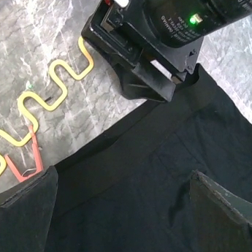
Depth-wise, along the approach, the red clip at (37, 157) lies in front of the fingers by 86 millimeters.
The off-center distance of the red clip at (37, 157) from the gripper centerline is 91 millimeters left.
